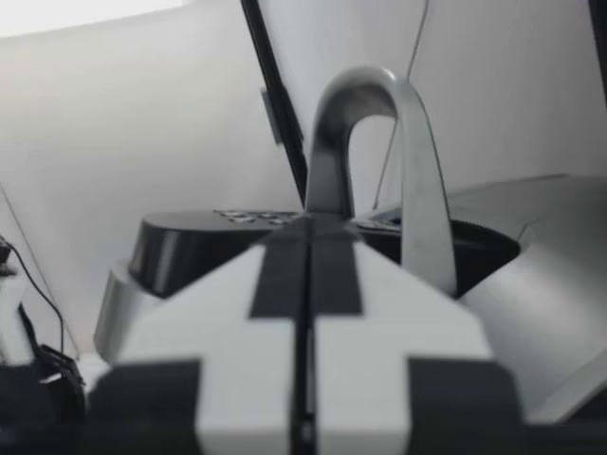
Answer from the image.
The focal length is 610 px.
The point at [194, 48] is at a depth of 911mm.
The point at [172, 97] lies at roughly 931mm from the camera.
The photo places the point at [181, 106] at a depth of 933mm.
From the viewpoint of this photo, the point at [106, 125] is 951mm away.
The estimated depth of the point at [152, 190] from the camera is 970mm.
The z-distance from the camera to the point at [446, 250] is 216mm.
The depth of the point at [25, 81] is 942mm.
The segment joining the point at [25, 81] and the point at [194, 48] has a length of 276mm.
